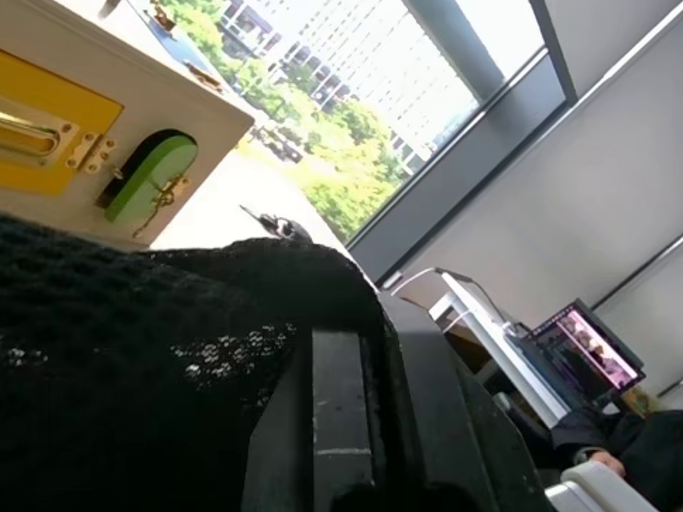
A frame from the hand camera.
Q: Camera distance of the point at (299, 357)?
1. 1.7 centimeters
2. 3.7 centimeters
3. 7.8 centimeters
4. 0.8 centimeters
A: 3. 7.8 centimeters
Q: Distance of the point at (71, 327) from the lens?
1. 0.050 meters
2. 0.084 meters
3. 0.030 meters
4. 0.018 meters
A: 2. 0.084 meters
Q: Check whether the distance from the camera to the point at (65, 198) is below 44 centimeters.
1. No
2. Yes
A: 2. Yes
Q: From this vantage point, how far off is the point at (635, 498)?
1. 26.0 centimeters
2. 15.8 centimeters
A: 2. 15.8 centimeters
